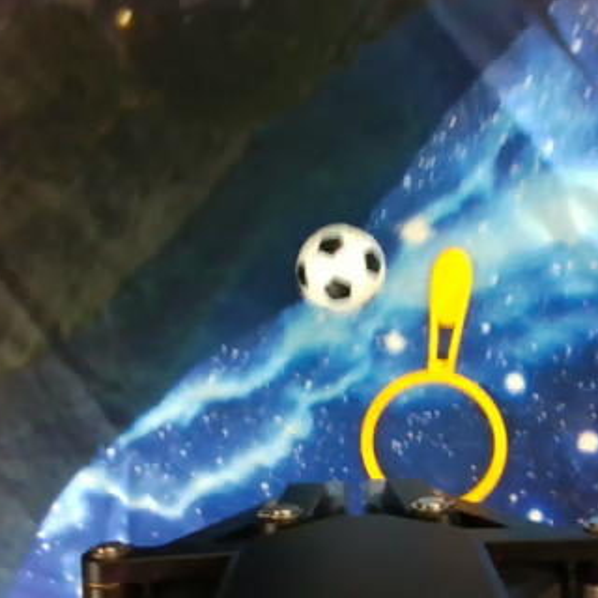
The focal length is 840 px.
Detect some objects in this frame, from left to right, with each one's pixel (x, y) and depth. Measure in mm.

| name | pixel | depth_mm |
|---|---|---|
| small soccer ball | [341, 268] | 324 |
| yellow magnifying glass | [451, 284] | 353 |

